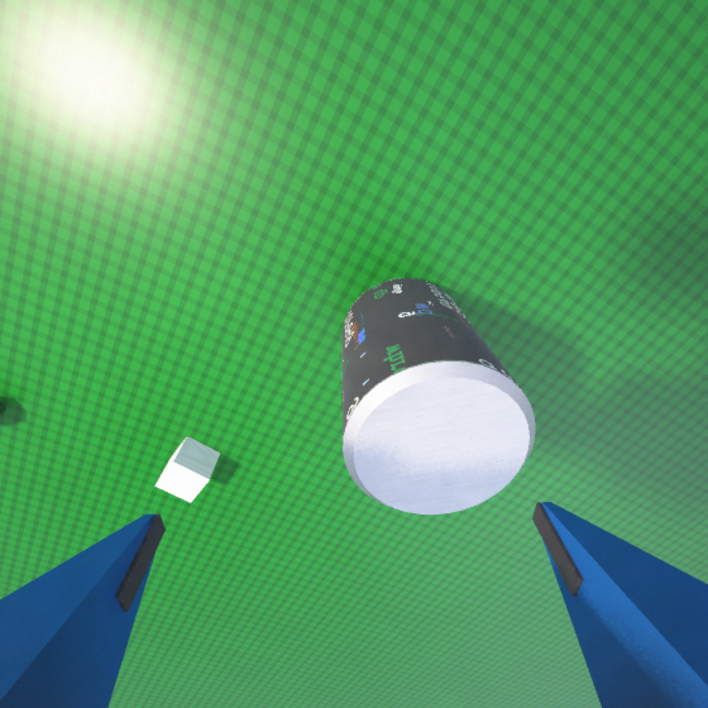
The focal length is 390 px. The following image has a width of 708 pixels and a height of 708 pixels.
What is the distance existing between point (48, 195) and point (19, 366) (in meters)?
0.114

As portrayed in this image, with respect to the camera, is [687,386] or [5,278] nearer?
[5,278]

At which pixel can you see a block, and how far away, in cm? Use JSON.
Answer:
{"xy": [189, 469], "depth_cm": 25.5}

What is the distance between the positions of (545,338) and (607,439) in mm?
106

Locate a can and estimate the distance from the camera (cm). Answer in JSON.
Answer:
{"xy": [427, 403], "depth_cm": 13.6}

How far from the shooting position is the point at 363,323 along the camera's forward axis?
192mm

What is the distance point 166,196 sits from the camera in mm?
204

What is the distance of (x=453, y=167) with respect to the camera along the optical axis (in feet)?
0.662

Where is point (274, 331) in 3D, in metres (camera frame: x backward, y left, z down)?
(-0.241, 0.049, -0.014)

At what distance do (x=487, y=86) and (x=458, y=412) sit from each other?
0.522 ft

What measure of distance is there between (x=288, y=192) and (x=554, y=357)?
0.194 metres

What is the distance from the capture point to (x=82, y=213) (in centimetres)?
20.7

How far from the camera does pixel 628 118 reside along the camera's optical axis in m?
0.194

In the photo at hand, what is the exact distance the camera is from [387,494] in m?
0.155

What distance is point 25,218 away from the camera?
8.14 inches

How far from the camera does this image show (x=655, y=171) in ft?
0.674

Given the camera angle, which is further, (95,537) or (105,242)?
(95,537)

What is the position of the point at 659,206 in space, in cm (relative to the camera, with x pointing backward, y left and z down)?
(-21.4, -16.8, -8.1)
